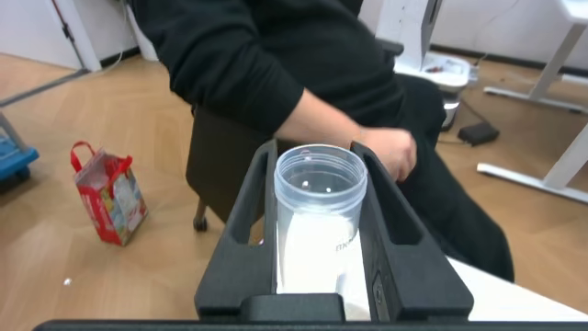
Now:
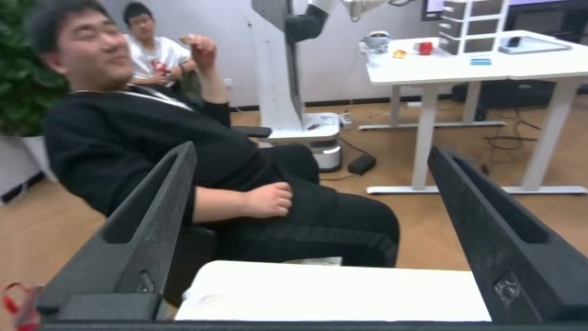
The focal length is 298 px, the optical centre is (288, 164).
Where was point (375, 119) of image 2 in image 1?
[508, 83]
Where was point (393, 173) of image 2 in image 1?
[517, 156]
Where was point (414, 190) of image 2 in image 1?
[546, 187]
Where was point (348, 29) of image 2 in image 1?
out of view
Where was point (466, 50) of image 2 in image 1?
out of view
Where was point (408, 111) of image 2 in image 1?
[560, 86]
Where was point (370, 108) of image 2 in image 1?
[506, 69]
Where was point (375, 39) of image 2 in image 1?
out of view
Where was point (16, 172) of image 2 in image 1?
[116, 40]
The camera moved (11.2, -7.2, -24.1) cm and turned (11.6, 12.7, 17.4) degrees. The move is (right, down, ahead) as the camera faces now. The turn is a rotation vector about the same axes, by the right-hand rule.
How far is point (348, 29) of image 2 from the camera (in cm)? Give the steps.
Match in image 1: out of view, so can't triangulate
Depth by eye ≈ 289.7 cm
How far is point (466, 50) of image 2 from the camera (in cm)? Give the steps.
Match in image 1: out of view, so can't triangulate
Depth by eye ≈ 165.6 cm
